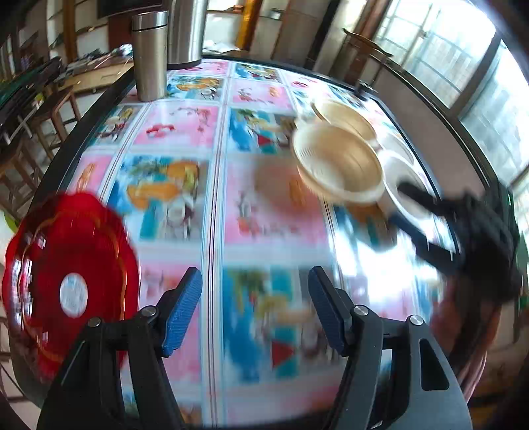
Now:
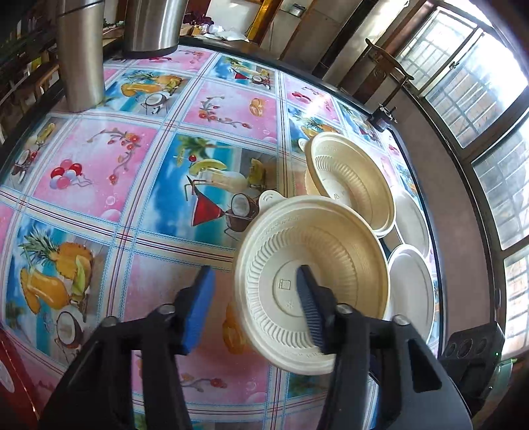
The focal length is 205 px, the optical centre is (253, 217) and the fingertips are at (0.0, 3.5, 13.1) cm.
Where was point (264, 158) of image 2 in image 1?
[288, 118]
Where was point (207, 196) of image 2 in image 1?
[262, 134]
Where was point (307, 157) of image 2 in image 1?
[314, 109]
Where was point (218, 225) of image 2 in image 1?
[273, 147]
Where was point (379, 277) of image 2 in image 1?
[374, 162]
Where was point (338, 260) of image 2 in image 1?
[347, 161]
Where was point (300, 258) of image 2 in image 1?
[324, 161]
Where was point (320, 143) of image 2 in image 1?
[320, 104]
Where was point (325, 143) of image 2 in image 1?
[323, 104]
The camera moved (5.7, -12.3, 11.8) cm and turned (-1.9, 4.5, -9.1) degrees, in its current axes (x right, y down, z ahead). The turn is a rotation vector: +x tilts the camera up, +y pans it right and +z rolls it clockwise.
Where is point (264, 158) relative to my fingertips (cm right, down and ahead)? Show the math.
Match in image 1: (288, 118)
Lens distortion: too large to triangulate
Depth by eye ≈ 24.0 cm
Right of the camera ≈ 1.3 cm
Down from the camera ≈ -7.1 cm
Offset = (right, down, depth) - fingertips = (1.3, -7.1, 24.0) - (0.0, 3.5, 13.1) = (1.3, -10.6, 10.9) cm
Between the fingers? no
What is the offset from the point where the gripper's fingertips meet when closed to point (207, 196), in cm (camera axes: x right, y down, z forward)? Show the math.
Match in image 1: (262, 134)
Lens distortion: too large to triangulate
Depth by eye ≈ 19.4 cm
Right of the camera = (x - centre x) * depth / focal length = (207 - 253) * 19.4 / 205 = -4.4 cm
Down from the camera = (y - centre y) * depth / focal length = (196 - 217) * 19.4 / 205 = -2.0 cm
Offset = (right, down, depth) - fingertips = (-4.4, -2.0, 19.4) - (0.0, 3.5, 13.1) = (-4.4, -5.5, 6.3) cm
Between the fingers? no
